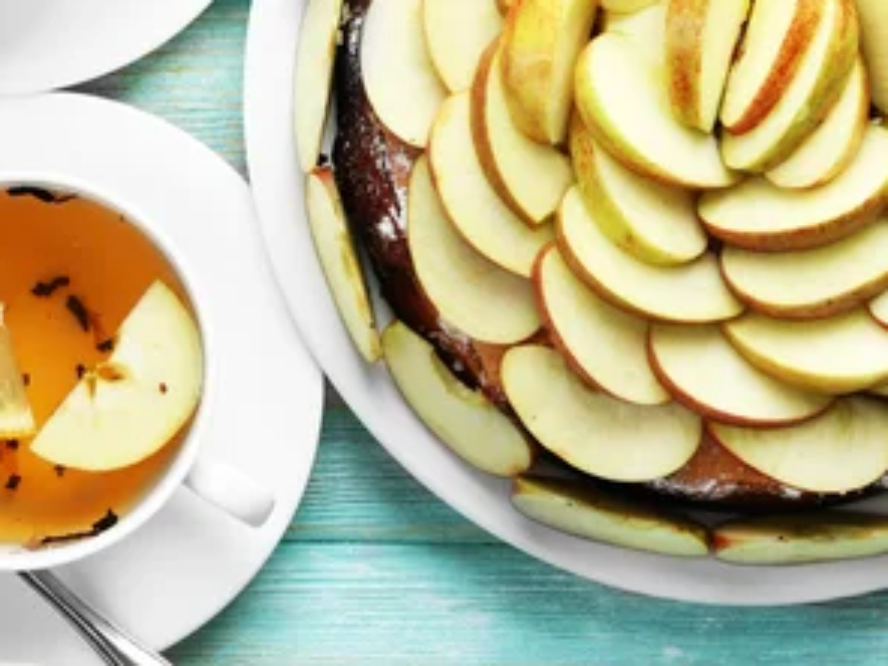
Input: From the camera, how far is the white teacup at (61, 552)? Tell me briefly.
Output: Looks like 33.7 in.
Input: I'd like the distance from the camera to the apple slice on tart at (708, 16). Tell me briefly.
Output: The camera is 31.1 in from the apple slice on tart at (708, 16).
